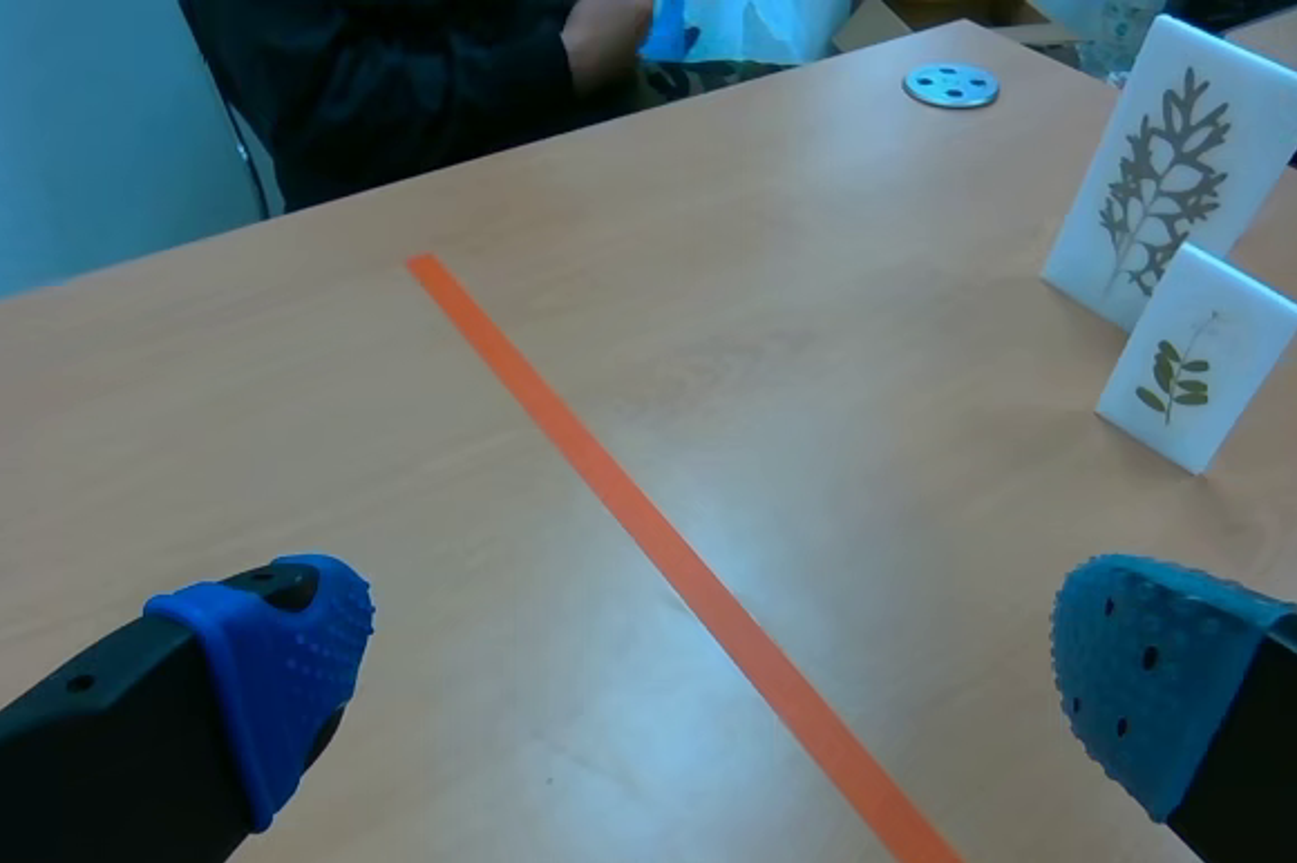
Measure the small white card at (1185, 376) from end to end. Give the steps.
Physical size: about 9.0 cm
Opposite edges: (1145, 444), (1246, 276)
Apparent size = sqrt((1246 - 1145)^2 + (444 - 276)^2) = 196 px
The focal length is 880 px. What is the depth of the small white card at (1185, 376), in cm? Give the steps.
Depth = focal length * physical size / apparent size = 880 * 9.0 / 196 = 40.4 cm
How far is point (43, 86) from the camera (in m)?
0.829
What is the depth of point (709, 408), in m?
0.452
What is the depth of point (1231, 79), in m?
0.417
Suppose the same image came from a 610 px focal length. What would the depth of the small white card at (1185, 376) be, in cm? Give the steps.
Depth = focal length * physical size / apparent size = 610 * 9.0 / 196 = 28.0 cm
